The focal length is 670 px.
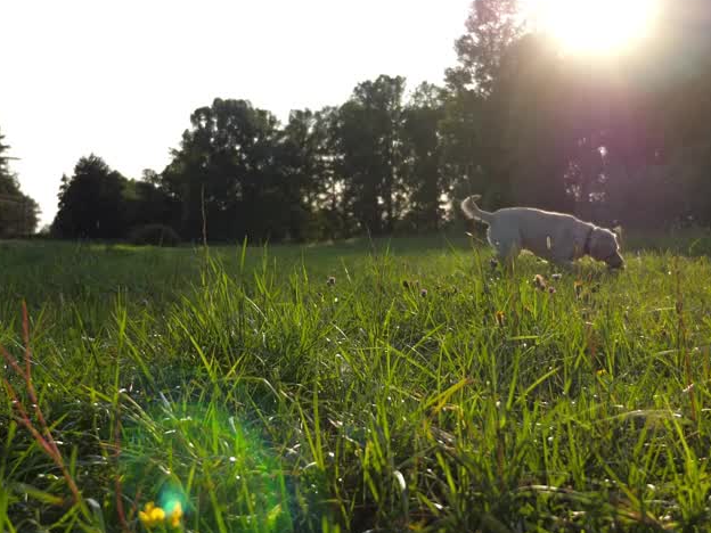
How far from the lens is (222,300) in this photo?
3047 millimetres

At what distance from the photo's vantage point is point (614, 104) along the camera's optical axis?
23.7m

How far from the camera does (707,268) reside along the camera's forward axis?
5853mm

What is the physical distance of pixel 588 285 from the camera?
13.8 ft

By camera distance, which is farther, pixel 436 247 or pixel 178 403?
pixel 436 247

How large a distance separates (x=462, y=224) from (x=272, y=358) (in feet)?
62.4

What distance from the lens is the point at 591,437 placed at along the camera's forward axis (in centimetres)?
168

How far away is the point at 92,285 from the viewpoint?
5.35 metres

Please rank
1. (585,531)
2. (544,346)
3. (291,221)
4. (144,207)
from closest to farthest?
(585,531)
(544,346)
(144,207)
(291,221)

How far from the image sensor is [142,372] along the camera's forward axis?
241 centimetres

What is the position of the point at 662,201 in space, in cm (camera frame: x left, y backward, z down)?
(-972, -2041, -208)

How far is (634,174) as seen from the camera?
875 inches

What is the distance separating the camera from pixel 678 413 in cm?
169

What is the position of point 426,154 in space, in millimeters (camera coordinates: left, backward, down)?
(-5472, -49692, -8574)

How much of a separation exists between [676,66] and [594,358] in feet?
72.5

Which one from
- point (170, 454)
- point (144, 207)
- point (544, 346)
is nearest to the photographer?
point (170, 454)

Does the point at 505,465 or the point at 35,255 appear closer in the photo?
the point at 505,465

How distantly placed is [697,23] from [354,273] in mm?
21097

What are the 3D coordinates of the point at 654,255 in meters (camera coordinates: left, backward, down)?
(-4.08, -8.86, -0.16)

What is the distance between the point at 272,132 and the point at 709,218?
39.2m

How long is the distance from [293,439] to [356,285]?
206 cm

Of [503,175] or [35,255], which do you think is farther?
[503,175]

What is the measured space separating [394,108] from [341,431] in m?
52.1
